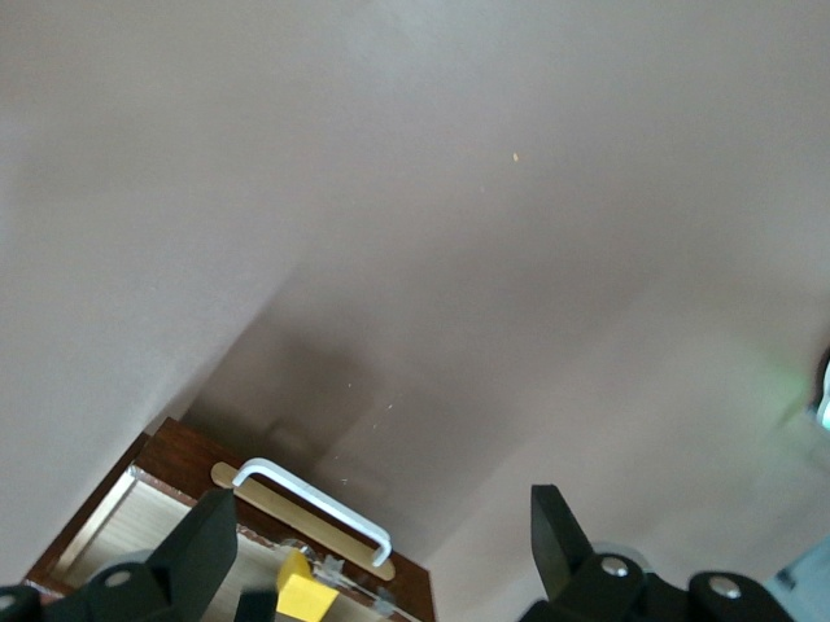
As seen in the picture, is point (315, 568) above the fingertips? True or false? False
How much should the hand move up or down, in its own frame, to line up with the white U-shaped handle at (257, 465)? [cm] 10.9 down
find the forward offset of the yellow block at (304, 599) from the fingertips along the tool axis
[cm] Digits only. 28.1
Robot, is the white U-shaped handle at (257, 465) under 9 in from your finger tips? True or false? False
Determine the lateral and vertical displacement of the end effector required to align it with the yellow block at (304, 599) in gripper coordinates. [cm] 9.4 left; 24.5 down
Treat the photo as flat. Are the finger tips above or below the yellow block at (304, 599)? Above
